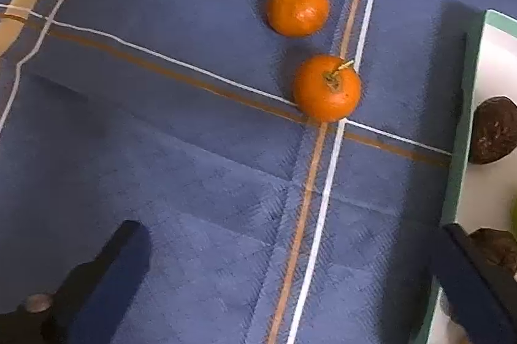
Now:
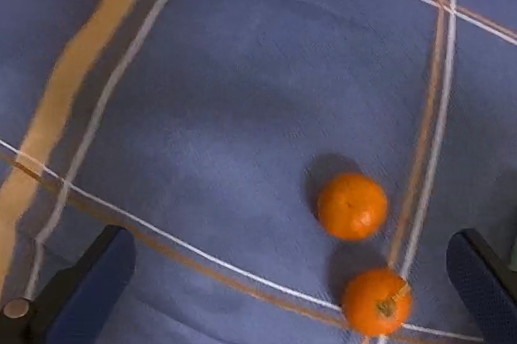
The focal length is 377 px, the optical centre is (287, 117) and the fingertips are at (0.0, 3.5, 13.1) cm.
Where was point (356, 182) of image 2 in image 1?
out of view
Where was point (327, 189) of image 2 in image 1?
out of view
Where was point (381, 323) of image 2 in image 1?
[331, 99]
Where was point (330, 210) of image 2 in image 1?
[276, 4]
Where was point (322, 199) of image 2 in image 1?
[271, 4]
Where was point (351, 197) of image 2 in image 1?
out of view
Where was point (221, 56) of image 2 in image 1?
out of view
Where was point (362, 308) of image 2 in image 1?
[310, 84]
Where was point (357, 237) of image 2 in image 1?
[304, 33]
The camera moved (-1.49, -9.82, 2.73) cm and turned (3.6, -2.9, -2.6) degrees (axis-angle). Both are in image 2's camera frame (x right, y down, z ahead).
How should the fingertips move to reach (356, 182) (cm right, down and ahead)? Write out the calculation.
Same point in image 1: out of view, so can't triangulate
Estimated depth ≈ 18.8 cm
Right of the camera = (x − centre x) × depth ÷ focal length = (356 − 287) × 18.8 ÷ 377 = 3.4 cm
Down from the camera = (y − centre y) × depth ÷ focal length = (182 − 117) × 18.8 ÷ 377 = 3.2 cm
From the fingertips = (right, down, depth) − fingertips = (3.4, 3.2, 18.8) − (0.0, 3.5, 13.1) = (3.4, -0.3, 5.7) cm
Between the fingers? no
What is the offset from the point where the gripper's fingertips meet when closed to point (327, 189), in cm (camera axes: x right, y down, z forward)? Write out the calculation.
Same point in image 1: out of view, so can't triangulate
Estimated depth ≈ 19.2 cm
Right of the camera = (x − centre x) × depth ÷ focal length = (327 − 287) × 19.2 ÷ 377 = 2.0 cm
Down from the camera = (y − centre y) × depth ÷ focal length = (189 − 117) × 19.2 ÷ 377 = 3.7 cm
From the fingertips = (right, down, depth) − fingertips = (2.0, 3.7, 19.2) − (0.0, 3.5, 13.1) = (2.0, 0.2, 6.1) cm
Between the fingers? no
